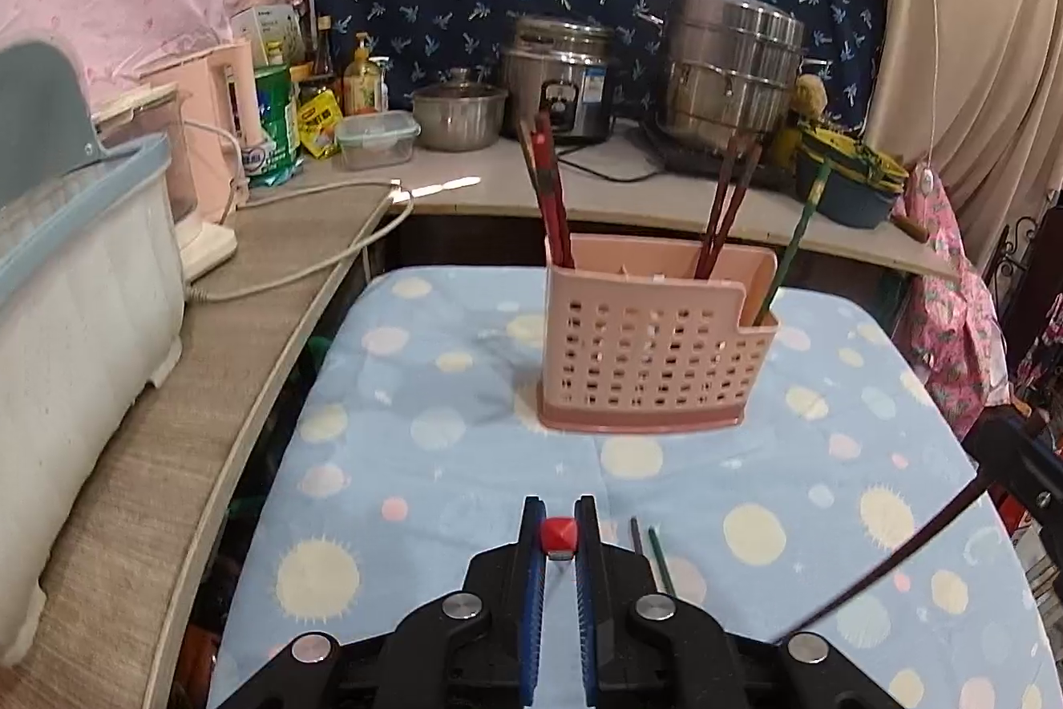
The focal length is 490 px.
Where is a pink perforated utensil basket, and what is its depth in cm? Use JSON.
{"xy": [648, 348], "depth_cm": 36.1}
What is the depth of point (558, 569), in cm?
31.8
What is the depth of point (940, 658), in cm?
25.1
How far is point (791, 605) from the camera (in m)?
0.299
